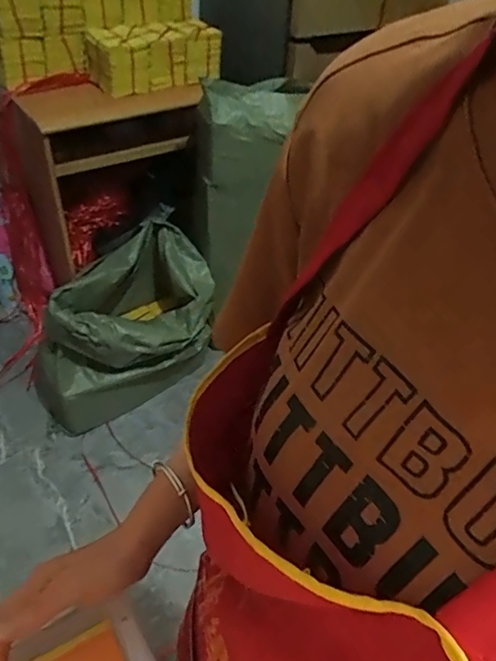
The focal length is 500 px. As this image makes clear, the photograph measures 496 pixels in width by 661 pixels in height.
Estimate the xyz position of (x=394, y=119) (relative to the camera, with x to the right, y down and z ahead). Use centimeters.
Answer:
(5.8, -8.3, 20.1)

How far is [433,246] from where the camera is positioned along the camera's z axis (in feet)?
0.581

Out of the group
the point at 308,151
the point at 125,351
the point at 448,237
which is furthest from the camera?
the point at 125,351

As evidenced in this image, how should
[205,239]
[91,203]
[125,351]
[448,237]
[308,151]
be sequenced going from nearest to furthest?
1. [448,237]
2. [308,151]
3. [125,351]
4. [91,203]
5. [205,239]

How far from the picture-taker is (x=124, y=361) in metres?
1.491

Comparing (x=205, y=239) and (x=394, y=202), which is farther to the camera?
(x=205, y=239)

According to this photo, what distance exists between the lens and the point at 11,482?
1.476m

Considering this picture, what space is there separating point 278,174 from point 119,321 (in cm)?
125.8

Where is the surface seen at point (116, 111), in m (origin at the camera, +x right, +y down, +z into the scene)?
(-0.387, -0.644, 1.482)

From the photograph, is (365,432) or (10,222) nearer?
(365,432)

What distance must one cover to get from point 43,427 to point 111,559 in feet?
4.564

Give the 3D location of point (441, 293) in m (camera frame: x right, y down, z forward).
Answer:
(0.065, -0.012, 0.173)

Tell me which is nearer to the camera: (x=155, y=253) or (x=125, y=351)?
(x=125, y=351)

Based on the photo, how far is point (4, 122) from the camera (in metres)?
1.449

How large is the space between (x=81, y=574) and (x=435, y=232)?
1.090 ft

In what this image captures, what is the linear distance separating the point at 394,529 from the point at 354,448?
3.1 centimetres

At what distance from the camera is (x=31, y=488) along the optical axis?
1468 mm

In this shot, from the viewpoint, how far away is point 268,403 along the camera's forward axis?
22.7 centimetres

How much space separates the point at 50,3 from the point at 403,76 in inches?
62.26

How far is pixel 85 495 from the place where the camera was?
1.463 m

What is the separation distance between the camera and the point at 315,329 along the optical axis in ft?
0.704

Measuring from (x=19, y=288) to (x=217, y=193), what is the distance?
0.969 meters

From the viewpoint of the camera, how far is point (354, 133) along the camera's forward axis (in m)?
0.216
